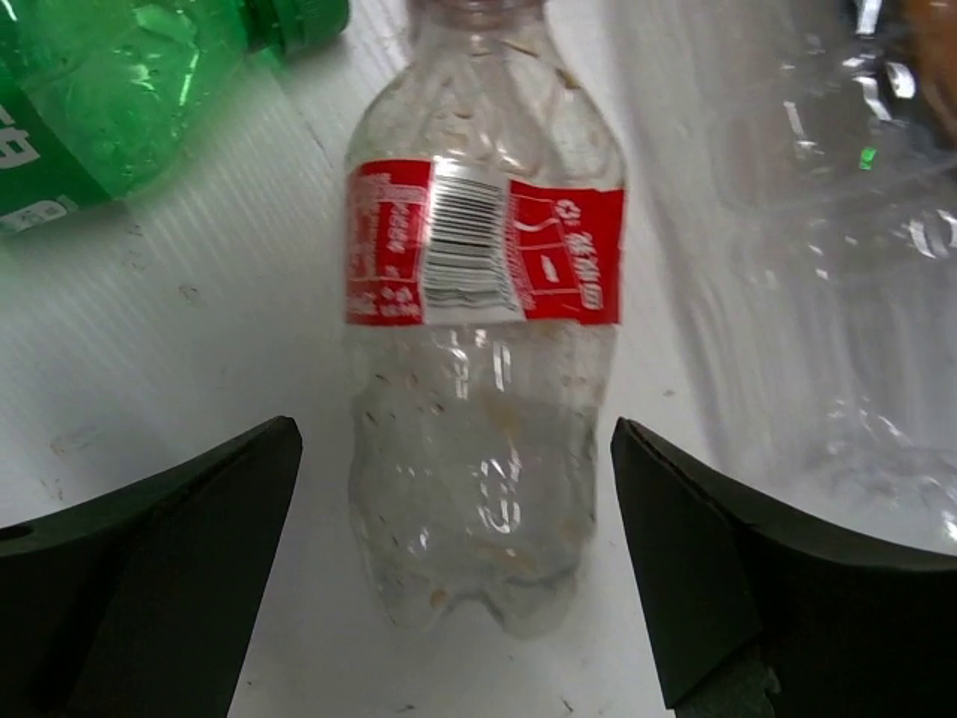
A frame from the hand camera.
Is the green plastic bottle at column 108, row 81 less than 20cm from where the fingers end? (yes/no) yes
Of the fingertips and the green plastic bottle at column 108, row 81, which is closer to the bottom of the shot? the fingertips
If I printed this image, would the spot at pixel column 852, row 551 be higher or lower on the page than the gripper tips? lower
